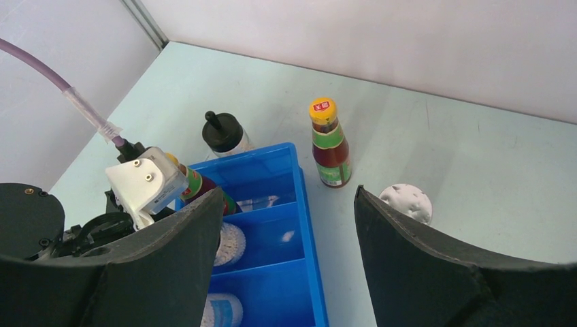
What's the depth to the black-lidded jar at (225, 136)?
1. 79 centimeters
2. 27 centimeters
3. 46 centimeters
3
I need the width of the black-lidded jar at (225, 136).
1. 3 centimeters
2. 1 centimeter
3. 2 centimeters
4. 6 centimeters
4
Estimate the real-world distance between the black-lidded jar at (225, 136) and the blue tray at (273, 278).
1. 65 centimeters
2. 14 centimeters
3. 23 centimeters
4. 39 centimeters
3
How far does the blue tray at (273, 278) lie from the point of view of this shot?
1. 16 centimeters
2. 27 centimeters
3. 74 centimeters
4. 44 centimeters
4
